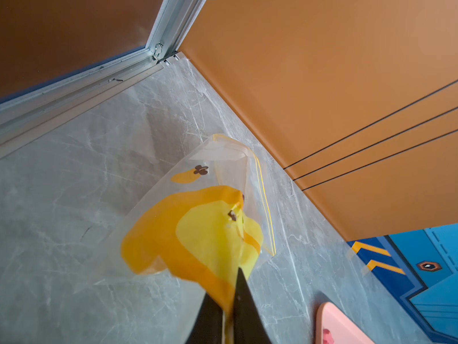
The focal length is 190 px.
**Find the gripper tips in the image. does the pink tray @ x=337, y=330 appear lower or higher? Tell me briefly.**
In the image, the pink tray @ x=337, y=330 appears lower than the gripper tips.

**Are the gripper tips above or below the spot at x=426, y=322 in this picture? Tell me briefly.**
In the picture, the gripper tips are above the spot at x=426, y=322.

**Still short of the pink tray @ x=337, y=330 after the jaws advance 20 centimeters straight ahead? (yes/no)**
No

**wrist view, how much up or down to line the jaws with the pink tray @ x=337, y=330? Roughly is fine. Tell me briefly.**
27 centimeters down.

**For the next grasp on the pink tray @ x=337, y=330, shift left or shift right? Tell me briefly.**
For the pink tray @ x=337, y=330, it's right.

